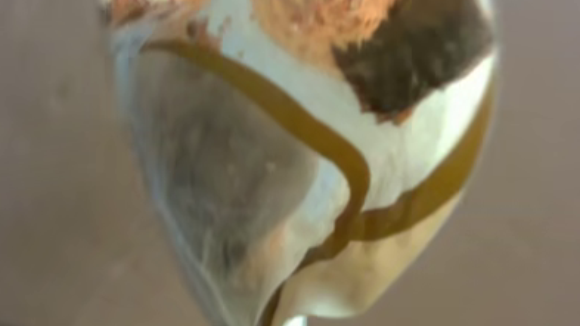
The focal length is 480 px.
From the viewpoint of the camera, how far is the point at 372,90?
7.3cm

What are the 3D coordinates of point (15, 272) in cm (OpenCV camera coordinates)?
(-21.5, 8.5, 35.9)

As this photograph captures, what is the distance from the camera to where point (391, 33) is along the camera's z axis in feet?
0.237

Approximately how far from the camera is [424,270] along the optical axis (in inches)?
15.55

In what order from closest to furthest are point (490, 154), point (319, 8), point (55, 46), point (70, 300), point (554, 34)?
point (319, 8) → point (55, 46) → point (554, 34) → point (490, 154) → point (70, 300)

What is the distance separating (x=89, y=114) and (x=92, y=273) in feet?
0.474

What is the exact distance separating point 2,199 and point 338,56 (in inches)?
12.86

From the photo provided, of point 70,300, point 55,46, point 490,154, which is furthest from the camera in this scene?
point 70,300

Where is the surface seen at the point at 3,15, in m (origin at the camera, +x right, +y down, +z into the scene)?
(-0.157, -0.081, 0.255)

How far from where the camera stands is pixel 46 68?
0.901 ft

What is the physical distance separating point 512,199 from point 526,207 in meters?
0.015

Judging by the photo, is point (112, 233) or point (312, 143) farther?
point (112, 233)

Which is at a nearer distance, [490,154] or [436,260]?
[490,154]

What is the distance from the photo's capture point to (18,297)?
1.228 feet

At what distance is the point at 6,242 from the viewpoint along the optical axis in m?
0.343

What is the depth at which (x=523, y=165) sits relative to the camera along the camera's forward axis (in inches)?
13.71

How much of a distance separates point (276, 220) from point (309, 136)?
0.047 ft

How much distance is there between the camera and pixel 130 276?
37.7 cm

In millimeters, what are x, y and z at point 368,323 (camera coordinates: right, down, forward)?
(69, 144, 427)

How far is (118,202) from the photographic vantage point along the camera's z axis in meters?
0.335

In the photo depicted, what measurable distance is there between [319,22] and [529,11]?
0.839 ft

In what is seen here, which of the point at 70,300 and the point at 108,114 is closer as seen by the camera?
the point at 108,114
